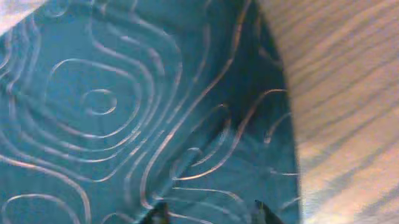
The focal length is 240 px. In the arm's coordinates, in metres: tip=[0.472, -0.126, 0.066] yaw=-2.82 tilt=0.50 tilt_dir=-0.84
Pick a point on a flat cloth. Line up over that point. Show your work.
Flat cloth: pixel (122, 111)
Where the gripper would land: (232, 185)
Offset right in the image ≈ -0.086 m
Offset up in the image ≈ 0.053 m
Image right, in the arm's axes = (cos(yaw), sin(yaw)) = (cos(-2.82), sin(-2.82)) = (-0.949, -0.316)
Image up, in the arm's axes = (-sin(yaw), cos(yaw)) = (0.316, -0.949)
Move = offset right × image right + offset up × image up = -0.086 × (-0.949, -0.316) + 0.053 × (0.316, -0.949) = (0.098, -0.023) m
Target = tip + move = (0.472, -0.126) + (0.098, -0.023) = (0.570, -0.149) m
Distance to move = √(0.098² + (-0.023)²) = 0.101 m
Already lined up (within 0.02 m)? 0.101 ≥ 0.02, so no
